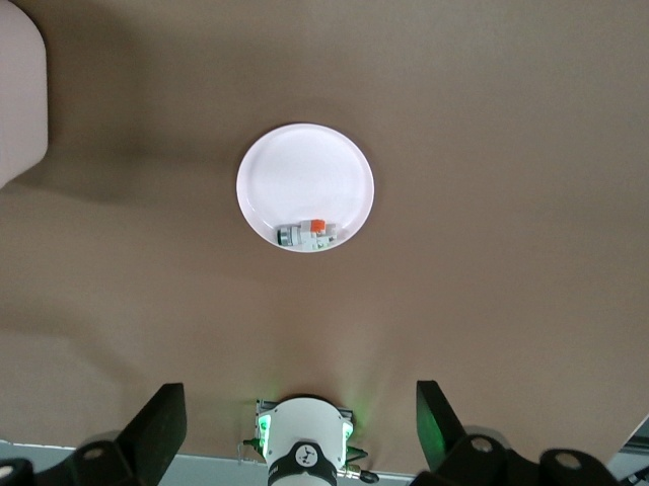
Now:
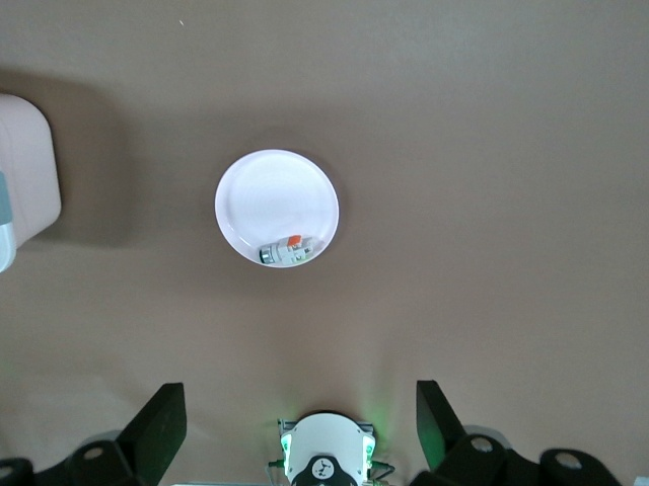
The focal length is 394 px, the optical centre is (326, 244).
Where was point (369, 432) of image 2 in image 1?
[348, 418]
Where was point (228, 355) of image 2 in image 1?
[218, 332]
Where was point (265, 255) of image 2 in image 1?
[283, 237]
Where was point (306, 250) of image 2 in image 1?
[331, 239]
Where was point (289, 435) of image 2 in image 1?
[268, 416]
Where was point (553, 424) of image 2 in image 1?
[520, 425]
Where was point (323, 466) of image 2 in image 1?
[307, 453]
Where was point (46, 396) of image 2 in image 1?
out of view
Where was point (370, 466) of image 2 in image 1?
[346, 451]
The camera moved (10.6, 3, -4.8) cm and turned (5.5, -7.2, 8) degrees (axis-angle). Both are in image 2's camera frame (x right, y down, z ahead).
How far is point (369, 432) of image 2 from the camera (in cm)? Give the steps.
Match in image 1: (348, 418)
Lens distortion: small
With the camera's turn undone = (348, 418) rotated by (-5.5, 7.2, -8) degrees = (429, 460)
Parallax in x = 429 - 369 = 60 px
Pixels from centre = 429 - 326 = 103 px
Depth = (focal length * move right - pixels from centre * move ahead) / parallax = (394 * 10.6 - 103 * (-4.8)) / 60 = (4176.4 - (-494.4)) / 60 = 4670.8 / 60 = 77.8 cm
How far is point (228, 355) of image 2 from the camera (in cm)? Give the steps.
Match in image 1: (218, 332)
Lens distortion: small
With the camera's turn undone = (218, 332) rotated by (-5.5, 7.2, -8) degrees = (283, 381)
Parallax in x = 283 - 228 = 55 px
Pixels from centre = 283 - 326 = -43 px
Depth = (focal length * move right - pixels from centre * move ahead) / parallax = (394 * 10.6 - (-43) * (-4.8)) / 55 = (4176.4 - 206.4) / 55 = 3970 / 55 = 72.2 cm
